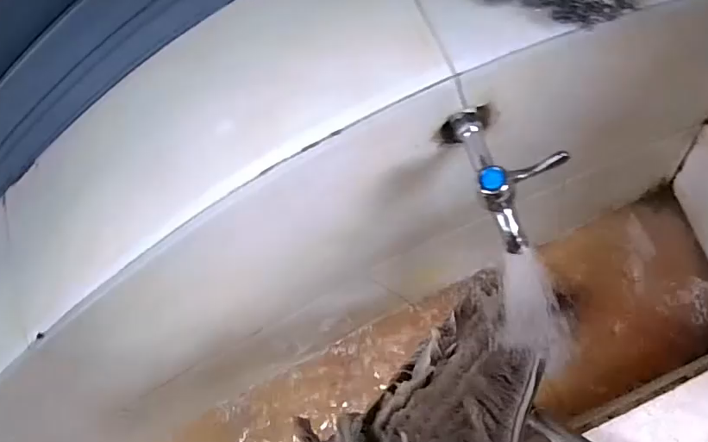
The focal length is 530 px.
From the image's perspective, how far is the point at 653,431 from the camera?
0.465 m

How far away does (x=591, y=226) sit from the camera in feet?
2.525

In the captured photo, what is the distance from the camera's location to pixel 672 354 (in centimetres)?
69.6

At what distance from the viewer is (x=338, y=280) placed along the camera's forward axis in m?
0.660

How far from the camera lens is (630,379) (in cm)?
70.4

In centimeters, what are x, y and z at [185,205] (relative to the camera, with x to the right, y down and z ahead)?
(-13.4, -1.6, 40.3)

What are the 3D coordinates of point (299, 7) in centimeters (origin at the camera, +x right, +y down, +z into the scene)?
(-5.3, -17.0, 40.2)

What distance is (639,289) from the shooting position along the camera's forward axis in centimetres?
73.0

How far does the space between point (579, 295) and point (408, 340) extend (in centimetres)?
28.3

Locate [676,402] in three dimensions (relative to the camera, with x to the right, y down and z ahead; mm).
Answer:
(341, 191, 467)

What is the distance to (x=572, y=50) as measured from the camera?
1.205 ft

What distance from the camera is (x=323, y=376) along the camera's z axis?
860 millimetres

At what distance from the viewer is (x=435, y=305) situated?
2.777ft
